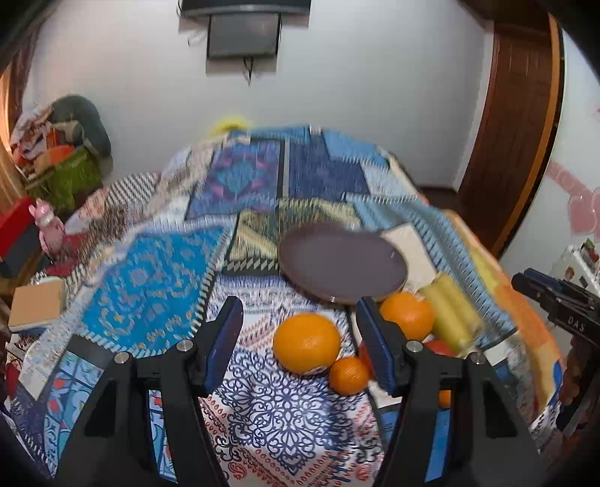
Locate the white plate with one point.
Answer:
I can't see the white plate here.
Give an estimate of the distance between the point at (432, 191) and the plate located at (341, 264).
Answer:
About 2130 millimetres, straight-line.
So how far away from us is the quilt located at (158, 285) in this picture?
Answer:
It's 268 millimetres away.
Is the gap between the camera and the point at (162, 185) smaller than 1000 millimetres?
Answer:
yep
